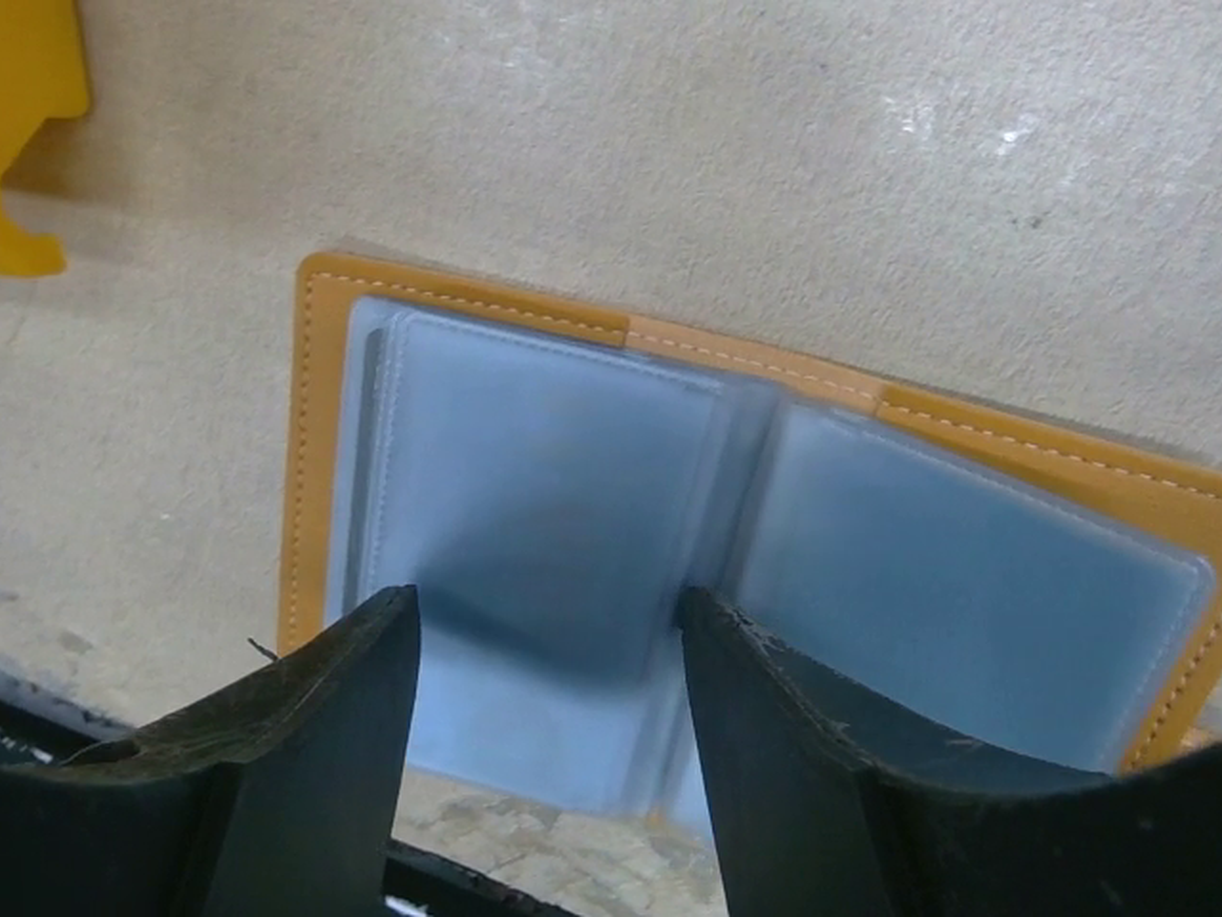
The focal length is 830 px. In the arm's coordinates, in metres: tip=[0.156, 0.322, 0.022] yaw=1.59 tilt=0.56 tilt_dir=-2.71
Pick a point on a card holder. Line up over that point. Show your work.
Card holder: pixel (575, 476)
Spot straight below the gripper: (553, 608)
Offset right in the image ≈ 0.003 m
Offset up in the image ≈ 0.025 m
Image right, in the arm's axes = (cos(yaw), sin(yaw)) = (cos(1.59), sin(1.59)) = (-0.019, 1.000)
Image up, in the arm's axes = (-sin(yaw), cos(yaw)) = (-1.000, -0.019)
Move = offset right × image right + offset up × image up = 0.003 × (-0.019, 1.000) + 0.025 × (-1.000, -0.019) = (-0.025, 0.003) m
Target = tip + move = (0.156, 0.322) + (-0.025, 0.003) = (0.131, 0.325) m
Distance to move = √((-0.025)² + 0.003²) = 0.025 m
Already lined up (within 0.02 m)? 0.025 ≥ 0.02, so no
